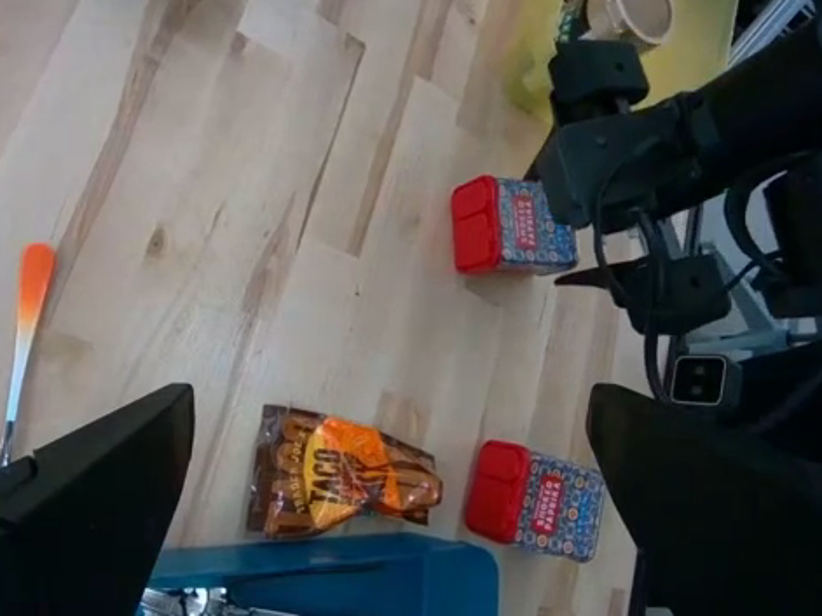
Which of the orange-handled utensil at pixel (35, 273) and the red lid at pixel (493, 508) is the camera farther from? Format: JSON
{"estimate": "red lid"}

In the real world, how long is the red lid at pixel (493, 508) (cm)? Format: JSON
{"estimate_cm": 6.4}

